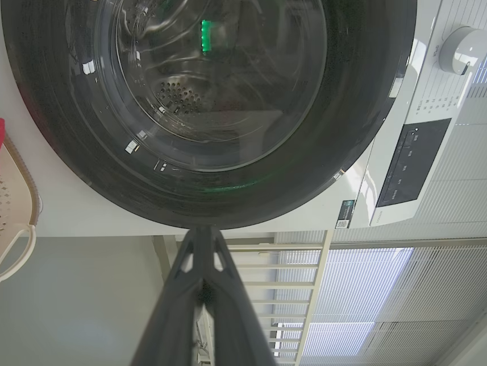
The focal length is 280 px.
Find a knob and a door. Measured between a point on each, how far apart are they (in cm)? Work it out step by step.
Knob: pixel (461, 48), depth ≈ 32.5 cm
Door: pixel (66, 134), depth ≈ 37.3 cm
Difference in the image plane ≈ 51.4 cm
Depth difference = 37.3 - 32.5 = 4.8 cm
Distance = √(difference in the image plane² + depth difference²) = √(51.4² + 4.8²) = 51.6 cm
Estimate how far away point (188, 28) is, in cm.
36.5
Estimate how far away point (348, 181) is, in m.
0.45
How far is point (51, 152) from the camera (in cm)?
43.9
